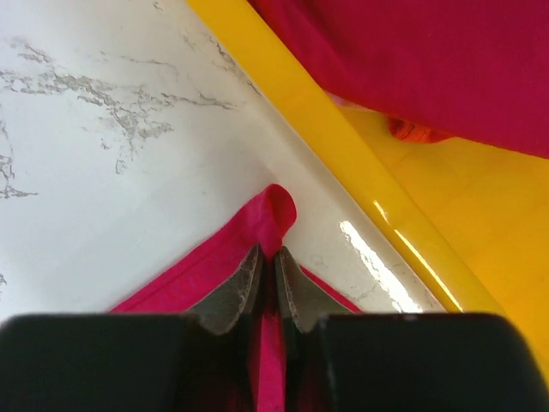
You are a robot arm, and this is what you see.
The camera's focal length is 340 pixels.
Operator: If the yellow tray at (458, 203) were knocked straight sideways toward the farther of the photo's left and right edges, which edge would it head for, left or right?
Robot: Left.
Operator: Which edge of the photo, right or left, is the red cloth at (458, 68) farther from?
Robot: Left.
